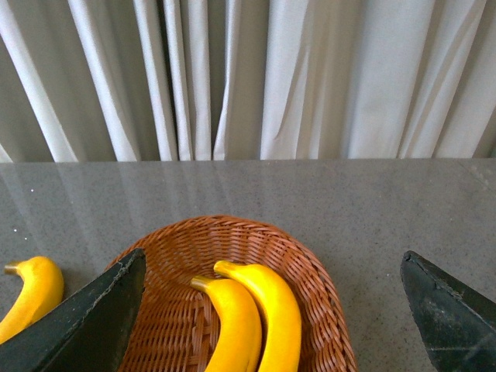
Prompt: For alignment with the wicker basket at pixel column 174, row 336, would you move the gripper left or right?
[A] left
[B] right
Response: A

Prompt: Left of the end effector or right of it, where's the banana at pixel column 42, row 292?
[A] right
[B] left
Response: B

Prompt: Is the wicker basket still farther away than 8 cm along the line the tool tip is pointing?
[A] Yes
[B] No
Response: A

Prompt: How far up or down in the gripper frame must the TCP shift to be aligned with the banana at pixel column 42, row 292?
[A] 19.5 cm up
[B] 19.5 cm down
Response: B

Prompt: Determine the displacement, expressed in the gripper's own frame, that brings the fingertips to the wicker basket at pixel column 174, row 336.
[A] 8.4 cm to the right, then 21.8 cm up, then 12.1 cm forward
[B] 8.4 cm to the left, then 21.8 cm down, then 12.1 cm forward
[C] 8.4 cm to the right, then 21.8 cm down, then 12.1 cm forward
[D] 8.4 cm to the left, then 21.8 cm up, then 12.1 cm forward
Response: B

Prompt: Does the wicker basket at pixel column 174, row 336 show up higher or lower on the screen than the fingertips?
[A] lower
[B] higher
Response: A

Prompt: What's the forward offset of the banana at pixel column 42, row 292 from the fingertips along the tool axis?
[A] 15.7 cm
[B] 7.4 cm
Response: A

